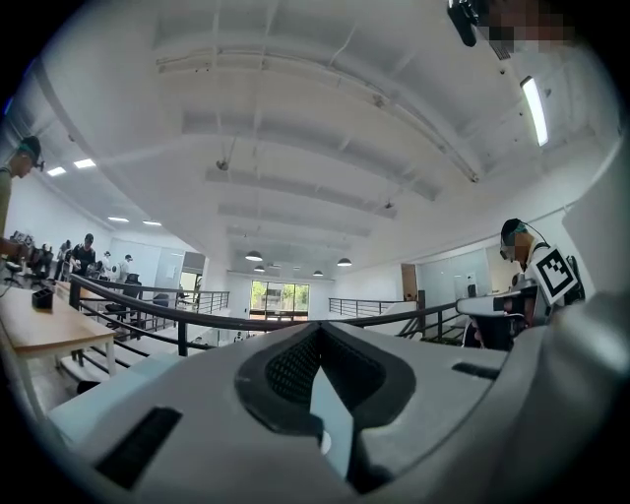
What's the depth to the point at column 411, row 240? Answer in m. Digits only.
4.2
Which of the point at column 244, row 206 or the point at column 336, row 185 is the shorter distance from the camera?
point at column 336, row 185
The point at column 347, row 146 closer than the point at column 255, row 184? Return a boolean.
true
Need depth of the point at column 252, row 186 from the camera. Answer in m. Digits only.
3.4
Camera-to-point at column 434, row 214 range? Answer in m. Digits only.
3.6
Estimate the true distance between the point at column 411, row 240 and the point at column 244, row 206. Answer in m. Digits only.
5.5
